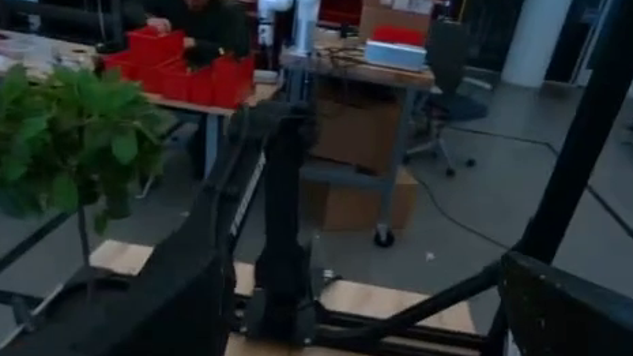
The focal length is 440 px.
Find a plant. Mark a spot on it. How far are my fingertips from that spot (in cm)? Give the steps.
Where the fingertips would meet: at (370, 276), depth ≈ 11.0 cm
Plant: at (41, 141), depth ≈ 44.1 cm
Ahead = object depth − fingertip depth = 44.1 − 11.0 = 33.1 cm
Right of the fingertips ≈ -30.1 cm
Down from the fingertips ≈ -7.7 cm
Total distance = √(ahead² + right² + down²) = √(33.1² + (-30.1)² + (-7.7)²) = 45.4 cm
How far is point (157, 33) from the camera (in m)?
2.07
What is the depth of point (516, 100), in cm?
538.8
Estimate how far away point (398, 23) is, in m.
2.59
